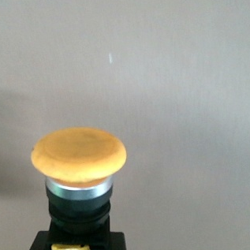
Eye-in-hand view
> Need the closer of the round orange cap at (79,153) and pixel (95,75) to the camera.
the round orange cap at (79,153)
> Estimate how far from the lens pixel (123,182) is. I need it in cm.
26.0 centimeters
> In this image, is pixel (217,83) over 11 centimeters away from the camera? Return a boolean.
true
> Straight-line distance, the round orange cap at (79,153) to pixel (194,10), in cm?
17.4 centimeters
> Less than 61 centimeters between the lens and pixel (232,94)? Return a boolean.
true
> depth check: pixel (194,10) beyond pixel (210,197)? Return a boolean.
false
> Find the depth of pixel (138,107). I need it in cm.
24.9 centimeters
